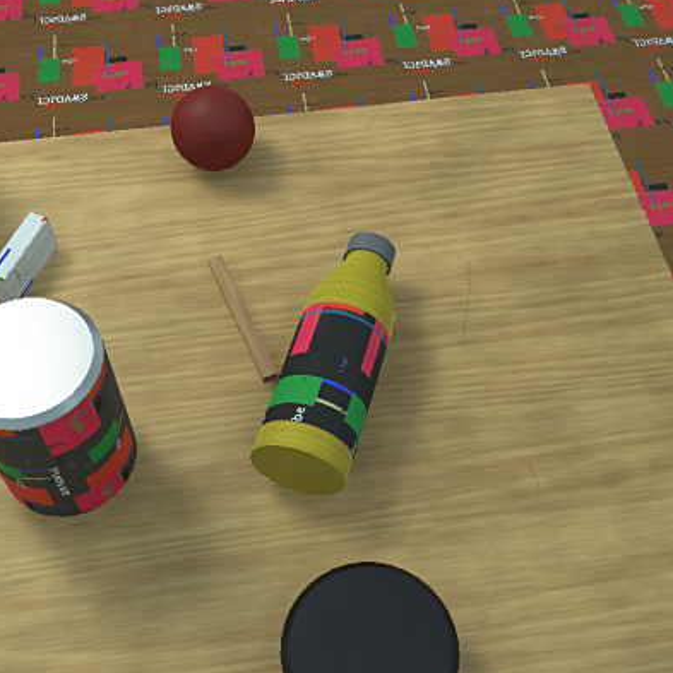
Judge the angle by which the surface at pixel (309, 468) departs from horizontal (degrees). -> 90°.
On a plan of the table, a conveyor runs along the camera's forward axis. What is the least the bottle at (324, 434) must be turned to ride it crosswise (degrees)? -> 74°.
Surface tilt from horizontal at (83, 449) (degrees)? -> 90°.
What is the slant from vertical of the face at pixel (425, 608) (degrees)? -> 89°.
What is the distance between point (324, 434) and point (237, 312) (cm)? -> 12.7 cm.
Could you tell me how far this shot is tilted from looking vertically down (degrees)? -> 33°.
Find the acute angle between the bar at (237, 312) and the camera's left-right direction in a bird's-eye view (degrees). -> 66°.
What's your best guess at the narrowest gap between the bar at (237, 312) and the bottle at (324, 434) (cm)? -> 1.2 cm.
